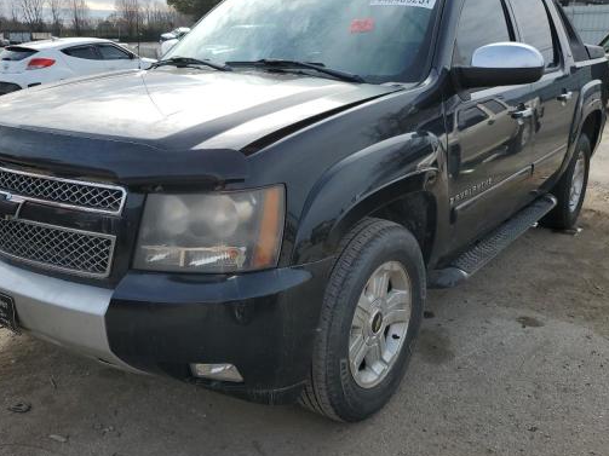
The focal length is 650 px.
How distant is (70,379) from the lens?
301cm

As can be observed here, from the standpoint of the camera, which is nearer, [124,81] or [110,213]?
[110,213]

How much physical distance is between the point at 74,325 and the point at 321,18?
2.03m

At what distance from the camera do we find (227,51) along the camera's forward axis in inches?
139

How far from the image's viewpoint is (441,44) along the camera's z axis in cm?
306

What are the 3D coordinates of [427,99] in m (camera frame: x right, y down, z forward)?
(0.54, -0.57, 2.85)

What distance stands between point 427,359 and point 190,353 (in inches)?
62.4

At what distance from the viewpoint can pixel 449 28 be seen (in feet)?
10.3

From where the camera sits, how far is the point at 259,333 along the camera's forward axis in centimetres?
208

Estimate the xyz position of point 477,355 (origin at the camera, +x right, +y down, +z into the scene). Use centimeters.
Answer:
(89, 65, 336)

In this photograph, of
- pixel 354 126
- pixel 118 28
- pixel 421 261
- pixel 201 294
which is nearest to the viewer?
pixel 201 294

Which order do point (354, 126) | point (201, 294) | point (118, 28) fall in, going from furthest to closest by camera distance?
point (118, 28)
point (354, 126)
point (201, 294)

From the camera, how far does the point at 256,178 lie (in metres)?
2.03

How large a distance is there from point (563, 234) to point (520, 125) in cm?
204

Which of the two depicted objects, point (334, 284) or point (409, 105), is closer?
point (334, 284)

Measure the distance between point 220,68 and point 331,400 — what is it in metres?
1.84

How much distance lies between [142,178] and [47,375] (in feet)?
4.95

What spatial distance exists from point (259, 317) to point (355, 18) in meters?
1.82

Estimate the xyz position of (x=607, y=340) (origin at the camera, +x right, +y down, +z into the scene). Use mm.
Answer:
(1642, 611, 3566)

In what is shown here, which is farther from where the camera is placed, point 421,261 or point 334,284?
point 421,261

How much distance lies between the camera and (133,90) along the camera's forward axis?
9.32ft

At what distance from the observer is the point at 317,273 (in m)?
2.21

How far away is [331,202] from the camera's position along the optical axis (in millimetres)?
2226
